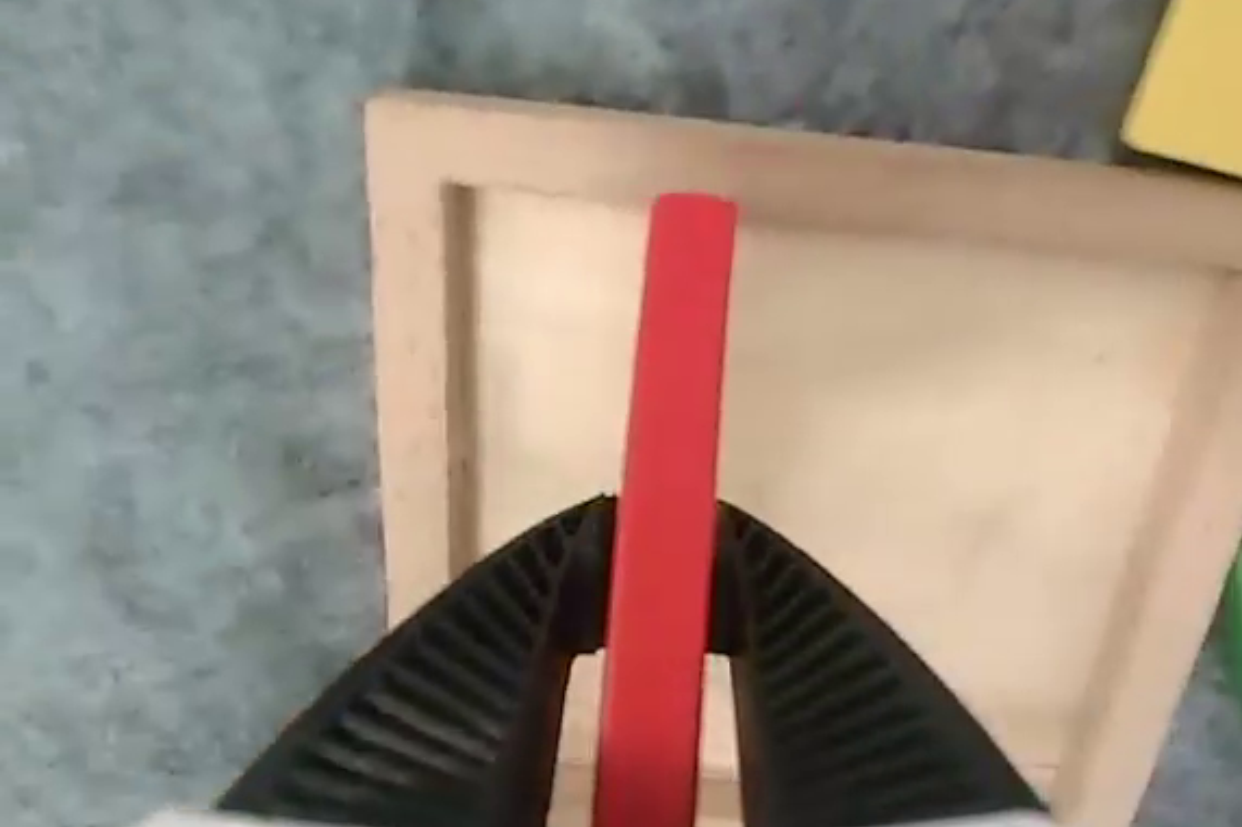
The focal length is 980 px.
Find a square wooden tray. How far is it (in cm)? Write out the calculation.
Pixel: (415, 335)
Opposite edges: (371, 246), (1237, 545)
Span in pixels = √((1237 - 371)² + (545 - 246)²) = 916 px
Physical span ≈ 12.7 cm
Depth = focal length · physical span / span in pixels = 980 · 12.7 / 916 = 13.6 cm
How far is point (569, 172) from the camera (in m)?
0.13
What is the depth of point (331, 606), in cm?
17.1
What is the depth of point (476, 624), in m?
0.10
